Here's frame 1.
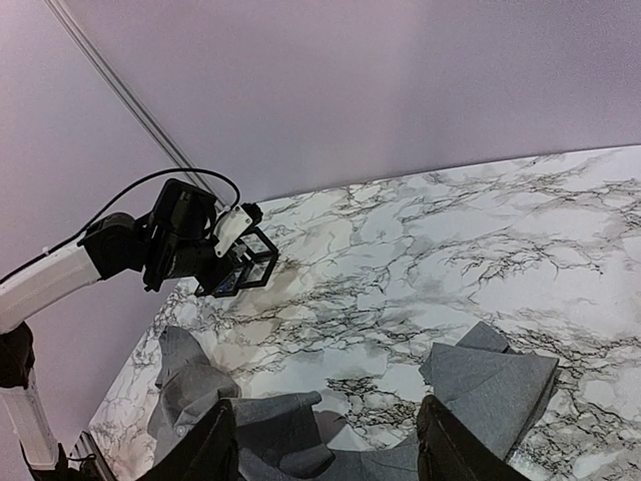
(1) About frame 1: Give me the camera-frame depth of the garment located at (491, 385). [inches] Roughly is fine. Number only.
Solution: 10
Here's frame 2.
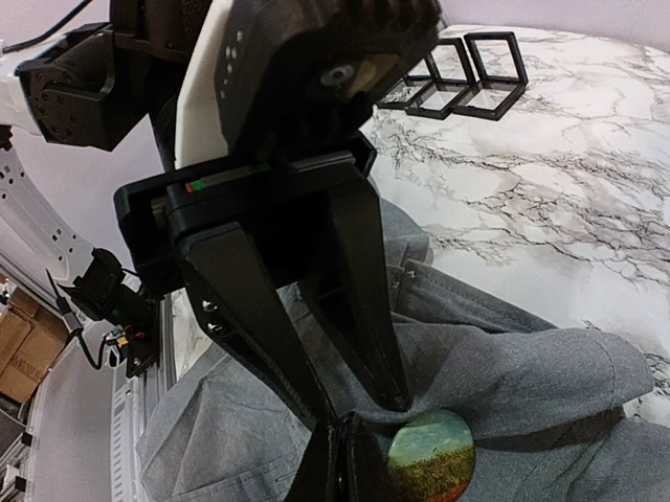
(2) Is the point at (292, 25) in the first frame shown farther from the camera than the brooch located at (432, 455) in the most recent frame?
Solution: yes
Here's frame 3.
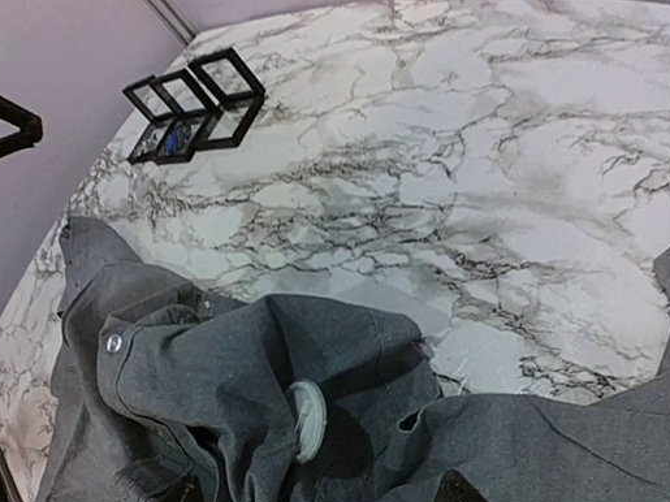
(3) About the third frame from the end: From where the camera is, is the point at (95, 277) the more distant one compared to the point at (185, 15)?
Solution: no
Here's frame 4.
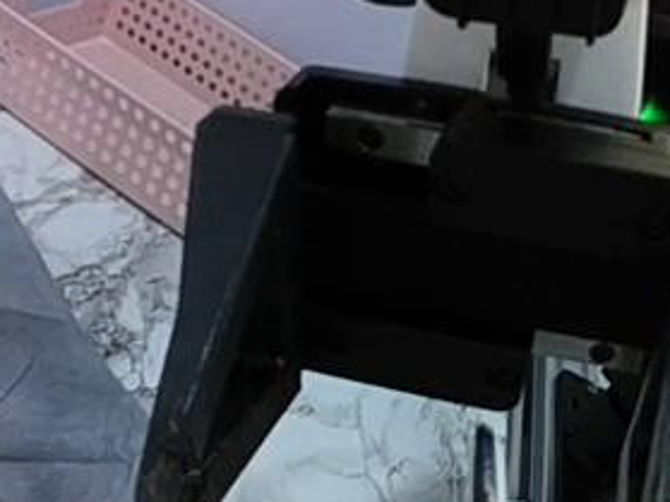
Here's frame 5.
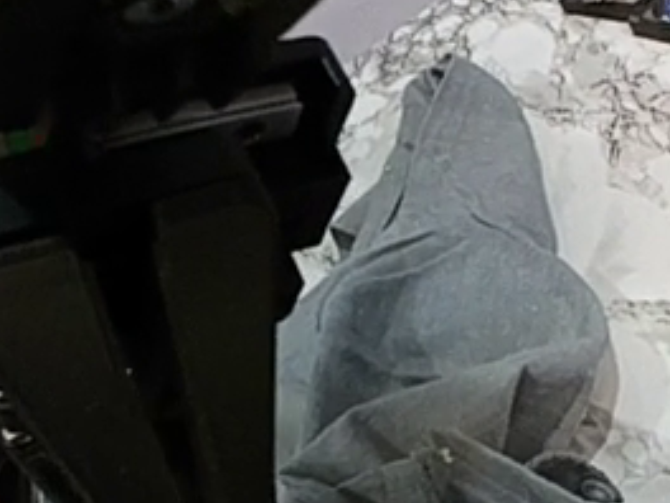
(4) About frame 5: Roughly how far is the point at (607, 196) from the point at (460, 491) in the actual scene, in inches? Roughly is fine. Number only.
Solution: 9
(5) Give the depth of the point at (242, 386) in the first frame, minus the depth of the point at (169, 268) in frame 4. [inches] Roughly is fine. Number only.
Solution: -5
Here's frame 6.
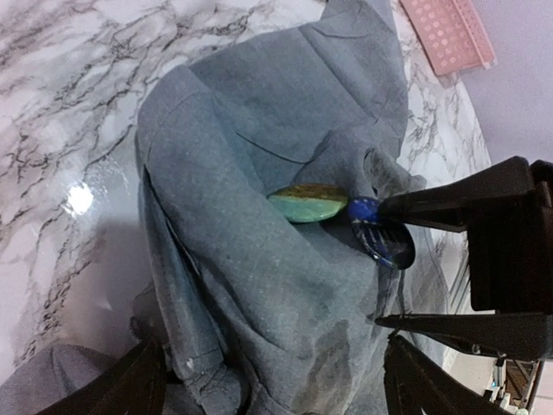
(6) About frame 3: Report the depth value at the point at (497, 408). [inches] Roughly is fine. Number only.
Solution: 8
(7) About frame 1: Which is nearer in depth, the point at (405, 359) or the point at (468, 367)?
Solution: point at (468, 367)
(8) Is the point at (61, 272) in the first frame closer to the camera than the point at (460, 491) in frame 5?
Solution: no
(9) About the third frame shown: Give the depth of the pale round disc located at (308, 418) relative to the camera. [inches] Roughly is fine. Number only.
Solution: 8
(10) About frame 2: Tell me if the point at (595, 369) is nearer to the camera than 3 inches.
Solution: no
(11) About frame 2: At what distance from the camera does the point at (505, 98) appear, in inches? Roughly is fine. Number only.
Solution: 14
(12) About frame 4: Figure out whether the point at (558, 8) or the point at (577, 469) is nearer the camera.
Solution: point at (558, 8)
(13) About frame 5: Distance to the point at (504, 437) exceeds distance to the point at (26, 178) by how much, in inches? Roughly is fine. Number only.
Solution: 6
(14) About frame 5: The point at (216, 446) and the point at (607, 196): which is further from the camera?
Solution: point at (607, 196)
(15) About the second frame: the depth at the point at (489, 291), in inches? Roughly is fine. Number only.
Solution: 9
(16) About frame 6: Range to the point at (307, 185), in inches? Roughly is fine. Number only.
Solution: 6
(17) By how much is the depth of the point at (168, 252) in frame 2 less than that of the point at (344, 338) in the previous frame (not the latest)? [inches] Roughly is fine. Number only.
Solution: 9
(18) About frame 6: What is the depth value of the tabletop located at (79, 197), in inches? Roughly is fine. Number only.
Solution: 5
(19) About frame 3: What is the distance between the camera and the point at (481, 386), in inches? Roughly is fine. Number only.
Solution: 9
